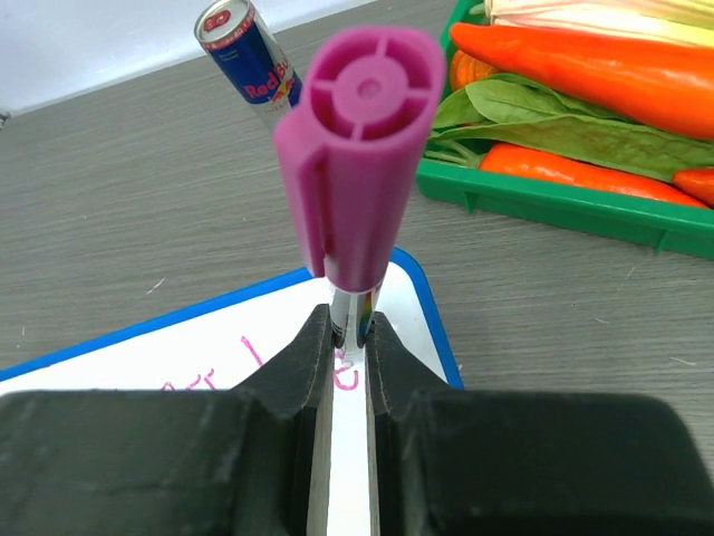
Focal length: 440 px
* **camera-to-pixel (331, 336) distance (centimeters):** 12.1
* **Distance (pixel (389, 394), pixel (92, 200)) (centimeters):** 57.2
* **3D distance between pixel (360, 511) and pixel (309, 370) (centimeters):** 15.9
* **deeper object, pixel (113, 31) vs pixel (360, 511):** pixel (113, 31)
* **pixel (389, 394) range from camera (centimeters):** 7.7
